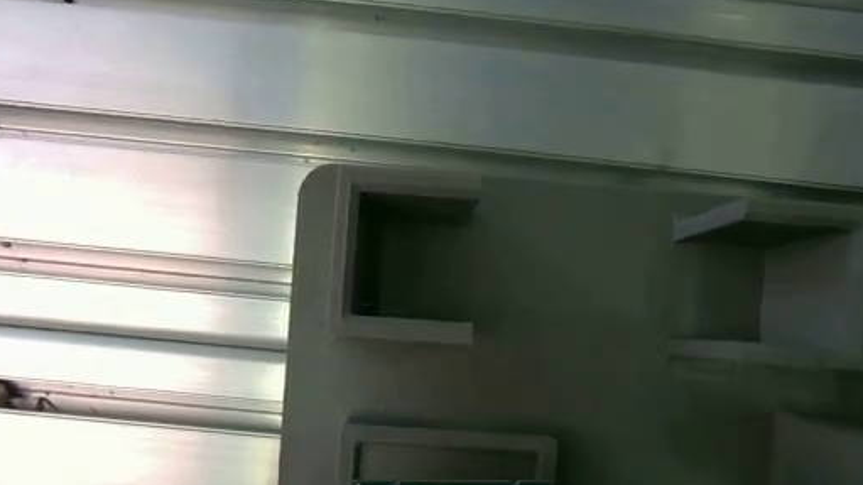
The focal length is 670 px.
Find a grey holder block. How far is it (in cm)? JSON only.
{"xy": [779, 274], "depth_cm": 18.2}
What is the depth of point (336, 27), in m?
0.20
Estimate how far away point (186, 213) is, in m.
0.19
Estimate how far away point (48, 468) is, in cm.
19.3
